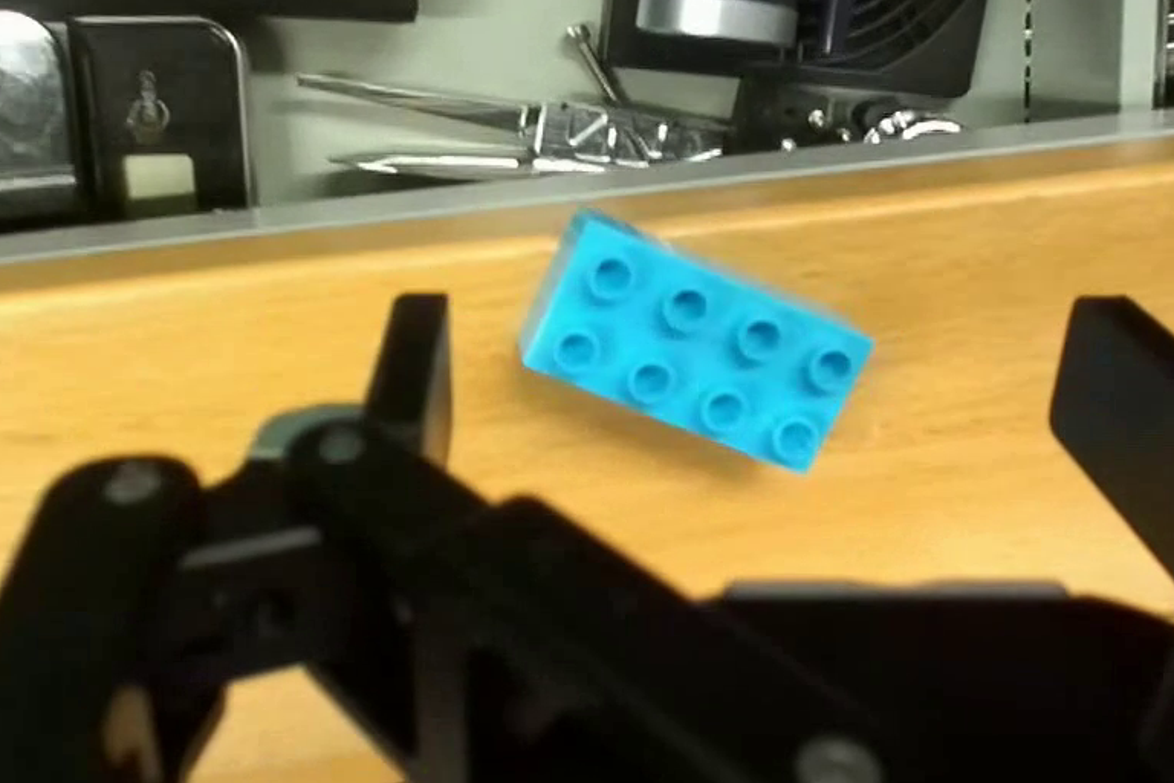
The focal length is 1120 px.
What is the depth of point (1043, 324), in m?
0.246
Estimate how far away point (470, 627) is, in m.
0.089
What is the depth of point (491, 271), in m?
0.235
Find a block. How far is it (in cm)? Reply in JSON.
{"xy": [696, 344], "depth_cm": 22.3}
